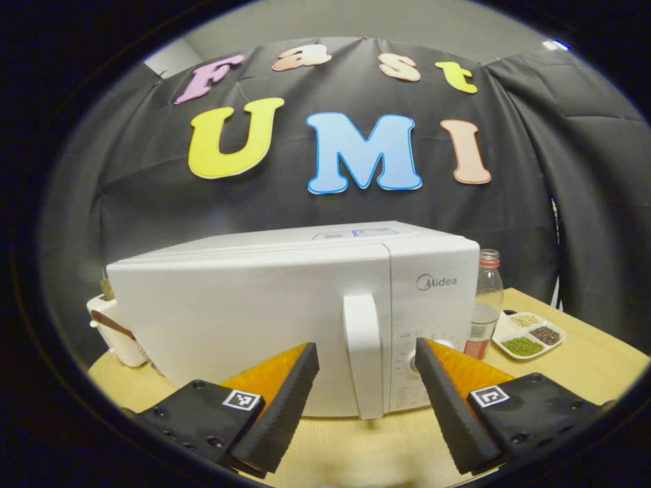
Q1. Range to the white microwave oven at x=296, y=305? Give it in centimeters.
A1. 16.7 centimeters.

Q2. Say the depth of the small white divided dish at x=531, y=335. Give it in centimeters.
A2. 25.5 centimeters.

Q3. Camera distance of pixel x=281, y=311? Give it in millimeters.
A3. 169 millimeters.

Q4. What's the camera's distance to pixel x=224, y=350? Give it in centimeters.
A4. 18.3 centimeters.

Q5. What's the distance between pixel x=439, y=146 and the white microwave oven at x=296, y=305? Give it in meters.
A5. 0.786 meters.

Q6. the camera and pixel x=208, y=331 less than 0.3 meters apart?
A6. Yes.

